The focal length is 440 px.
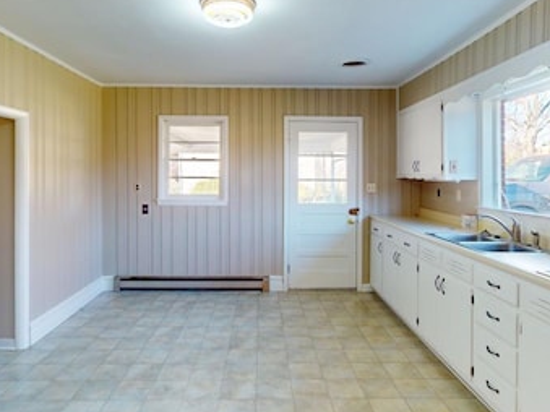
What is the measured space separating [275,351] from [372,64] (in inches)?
108

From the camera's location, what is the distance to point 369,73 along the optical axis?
456cm

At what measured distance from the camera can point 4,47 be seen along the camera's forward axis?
3197 millimetres

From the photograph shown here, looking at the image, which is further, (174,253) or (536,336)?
(174,253)

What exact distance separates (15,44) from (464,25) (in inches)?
134

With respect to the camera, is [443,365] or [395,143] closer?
[443,365]

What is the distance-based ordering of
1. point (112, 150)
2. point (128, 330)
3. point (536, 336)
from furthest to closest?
point (112, 150) → point (128, 330) → point (536, 336)

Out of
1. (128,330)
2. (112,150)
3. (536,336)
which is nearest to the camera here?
(536,336)

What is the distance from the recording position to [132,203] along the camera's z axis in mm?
5248

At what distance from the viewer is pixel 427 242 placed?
348 cm

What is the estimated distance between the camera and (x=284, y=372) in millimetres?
3239

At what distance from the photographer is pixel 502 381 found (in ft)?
8.12

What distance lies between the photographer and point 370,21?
3.02 metres

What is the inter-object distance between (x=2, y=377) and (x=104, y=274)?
84.7 inches

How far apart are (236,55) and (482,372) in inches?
120

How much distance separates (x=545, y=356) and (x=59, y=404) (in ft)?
8.92

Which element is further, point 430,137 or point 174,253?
point 174,253

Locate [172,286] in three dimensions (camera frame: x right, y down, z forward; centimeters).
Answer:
(-121, 93, 524)

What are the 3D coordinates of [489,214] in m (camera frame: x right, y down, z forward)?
(1.71, 0.06, 3.56)

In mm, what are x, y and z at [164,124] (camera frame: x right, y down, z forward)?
(-1323, -991, 5183)

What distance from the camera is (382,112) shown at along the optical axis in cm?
523

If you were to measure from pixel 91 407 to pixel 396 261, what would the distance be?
2805 millimetres

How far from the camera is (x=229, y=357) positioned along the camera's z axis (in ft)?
11.4
